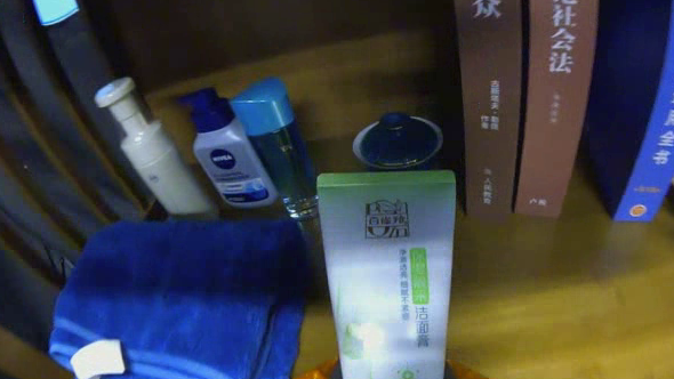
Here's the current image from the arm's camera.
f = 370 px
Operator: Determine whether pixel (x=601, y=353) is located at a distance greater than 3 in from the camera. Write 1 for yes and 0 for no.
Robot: 1
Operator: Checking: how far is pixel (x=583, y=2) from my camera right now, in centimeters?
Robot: 14.1
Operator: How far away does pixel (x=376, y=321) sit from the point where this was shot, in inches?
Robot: 4.0
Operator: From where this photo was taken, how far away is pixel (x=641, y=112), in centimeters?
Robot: 17.7
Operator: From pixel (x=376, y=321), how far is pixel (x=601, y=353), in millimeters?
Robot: 178
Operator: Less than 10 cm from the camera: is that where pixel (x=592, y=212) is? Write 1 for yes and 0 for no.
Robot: 0
